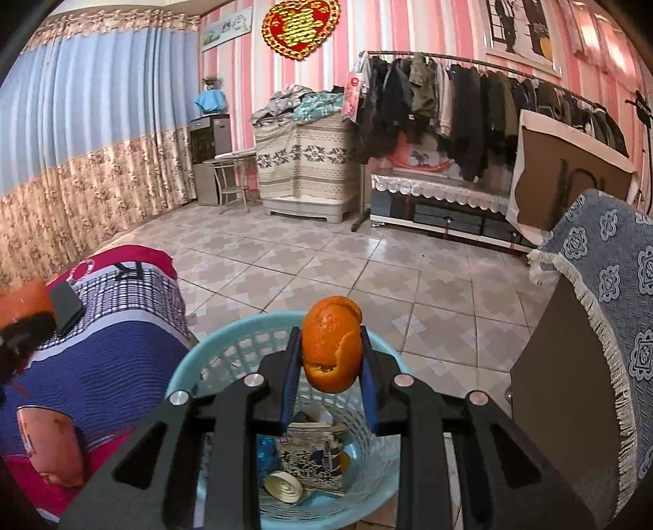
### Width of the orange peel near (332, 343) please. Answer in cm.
2.5 centimetres

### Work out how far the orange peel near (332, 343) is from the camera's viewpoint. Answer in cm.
9.4 centimetres

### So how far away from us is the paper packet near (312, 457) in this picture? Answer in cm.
27.7 centimetres

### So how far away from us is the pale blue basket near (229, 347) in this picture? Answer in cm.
28.2 centimetres

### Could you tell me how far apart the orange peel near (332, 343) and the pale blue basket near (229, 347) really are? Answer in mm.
235 millimetres

